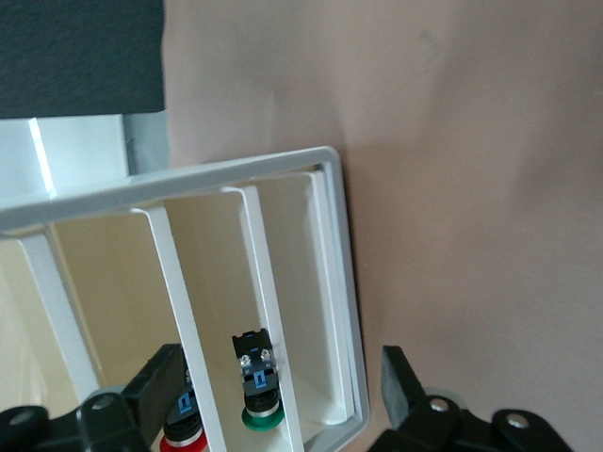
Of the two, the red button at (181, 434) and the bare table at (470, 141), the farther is the red button.
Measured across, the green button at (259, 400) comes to one inch.
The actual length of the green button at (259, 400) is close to three inches.
